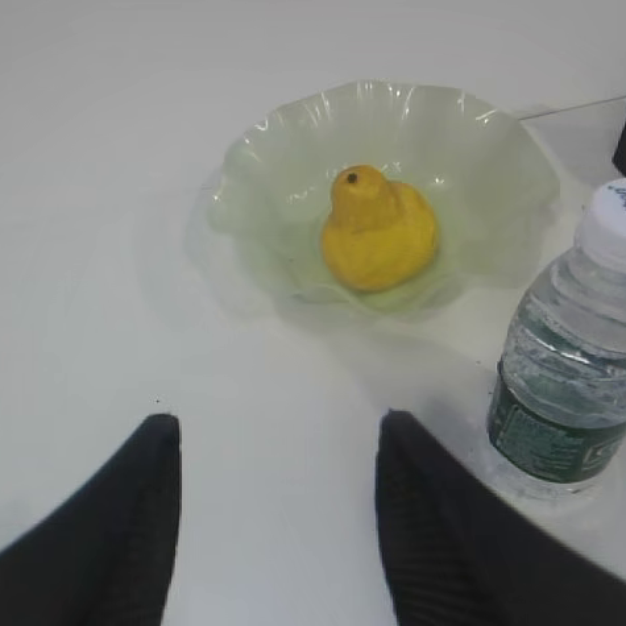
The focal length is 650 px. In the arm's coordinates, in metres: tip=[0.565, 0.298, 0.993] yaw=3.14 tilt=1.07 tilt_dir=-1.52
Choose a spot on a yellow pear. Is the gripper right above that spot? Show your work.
Yellow pear: pixel (377, 231)
Where the gripper would land: below the picture
Offset right in the picture ~ 0.047 m
Offset up in the picture ~ 0.225 m
Picture right, in the arm's axes = (cos(yaw), sin(yaw)) = (cos(3.14), sin(3.14)) = (-1.000, 0.002)
Picture up, in the arm's axes = (-sin(yaw), cos(yaw)) = (-0.002, -1.000)
Move = offset right * picture right + offset up * picture up = 0.047 * (-1.000, 0.002) + 0.225 * (-0.002, -1.000) = (-0.047, -0.225) m
New position = tip + move = (0.565, 0.298) + (-0.047, -0.225) = (0.518, 0.073) m
Distance to move = sqrt((-0.047)**2 + (-0.225)**2) = 0.230 m
Lined up (within 0.02 m)? 0.230 >= 0.02, so no
